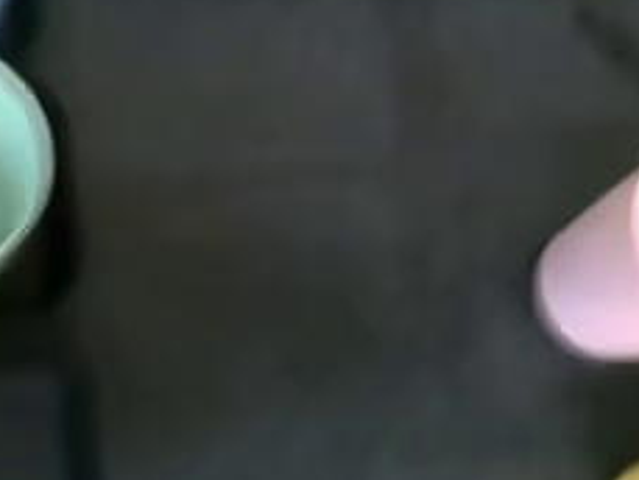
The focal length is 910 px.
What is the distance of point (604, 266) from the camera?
353 millimetres

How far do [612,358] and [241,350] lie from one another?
0.17 m

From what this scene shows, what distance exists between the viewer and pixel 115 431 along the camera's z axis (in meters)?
0.32

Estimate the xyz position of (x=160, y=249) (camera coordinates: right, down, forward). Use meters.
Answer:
(-0.062, 0.004, 0.349)

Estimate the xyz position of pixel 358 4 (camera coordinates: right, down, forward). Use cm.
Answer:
(1.8, -11.2, 42.8)

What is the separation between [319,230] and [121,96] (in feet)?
0.32

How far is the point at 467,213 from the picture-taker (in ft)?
1.34

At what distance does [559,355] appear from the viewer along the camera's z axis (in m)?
0.40

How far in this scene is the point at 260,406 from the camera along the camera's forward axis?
13.47 inches

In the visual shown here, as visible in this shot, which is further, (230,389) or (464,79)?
(464,79)

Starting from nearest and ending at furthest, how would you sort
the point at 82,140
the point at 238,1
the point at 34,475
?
the point at 34,475
the point at 82,140
the point at 238,1

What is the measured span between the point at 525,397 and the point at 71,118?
0.715 ft

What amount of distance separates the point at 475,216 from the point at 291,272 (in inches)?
3.68

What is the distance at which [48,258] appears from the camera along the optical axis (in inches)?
13.03

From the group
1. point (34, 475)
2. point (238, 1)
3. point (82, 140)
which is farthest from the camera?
point (238, 1)

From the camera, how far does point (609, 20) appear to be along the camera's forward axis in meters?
0.48

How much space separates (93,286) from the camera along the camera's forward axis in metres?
0.33

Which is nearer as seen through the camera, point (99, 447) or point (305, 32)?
point (99, 447)

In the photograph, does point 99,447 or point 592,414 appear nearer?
point 99,447

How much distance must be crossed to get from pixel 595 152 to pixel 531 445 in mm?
151

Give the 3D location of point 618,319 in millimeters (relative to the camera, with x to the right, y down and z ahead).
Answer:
(111, 30, 355)

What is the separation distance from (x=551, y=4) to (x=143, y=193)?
24.5 centimetres

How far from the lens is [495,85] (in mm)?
440
